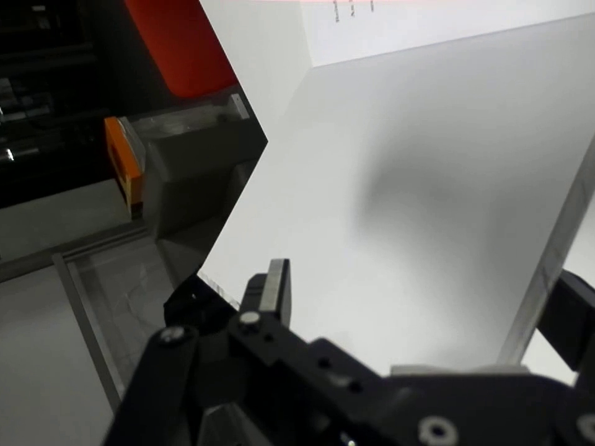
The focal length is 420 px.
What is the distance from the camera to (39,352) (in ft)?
7.03

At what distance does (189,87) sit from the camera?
2.192 ft

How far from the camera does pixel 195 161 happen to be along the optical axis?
4.845 feet

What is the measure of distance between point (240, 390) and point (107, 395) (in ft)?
7.82

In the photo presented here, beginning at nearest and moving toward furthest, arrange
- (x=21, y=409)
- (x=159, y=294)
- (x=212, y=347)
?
(x=212, y=347) < (x=21, y=409) < (x=159, y=294)

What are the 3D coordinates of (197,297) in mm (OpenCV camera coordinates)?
(-412, 307, 1786)

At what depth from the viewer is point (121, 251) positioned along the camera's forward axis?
2502 millimetres

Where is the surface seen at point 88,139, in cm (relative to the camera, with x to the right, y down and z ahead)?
(-250.1, -101.0, 525.1)

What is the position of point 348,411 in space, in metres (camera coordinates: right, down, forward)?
(0.009, 0.034, 0.076)

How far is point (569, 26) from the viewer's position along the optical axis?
16.6 cm

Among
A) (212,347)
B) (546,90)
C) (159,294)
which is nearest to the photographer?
(212,347)

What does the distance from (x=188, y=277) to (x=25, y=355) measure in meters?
0.98

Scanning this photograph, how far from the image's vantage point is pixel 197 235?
1.99m

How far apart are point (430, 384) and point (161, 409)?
54mm

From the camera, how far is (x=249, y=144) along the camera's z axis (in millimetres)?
1571

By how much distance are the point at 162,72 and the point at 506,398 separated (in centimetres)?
70.8

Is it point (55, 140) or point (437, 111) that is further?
point (55, 140)

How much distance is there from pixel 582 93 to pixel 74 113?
5.84 m

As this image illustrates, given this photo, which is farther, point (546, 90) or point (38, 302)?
point (38, 302)

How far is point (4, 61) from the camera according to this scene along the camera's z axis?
4729 mm

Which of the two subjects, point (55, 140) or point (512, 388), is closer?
point (512, 388)

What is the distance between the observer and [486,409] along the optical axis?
0.08 meters

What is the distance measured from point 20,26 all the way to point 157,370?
565.4cm
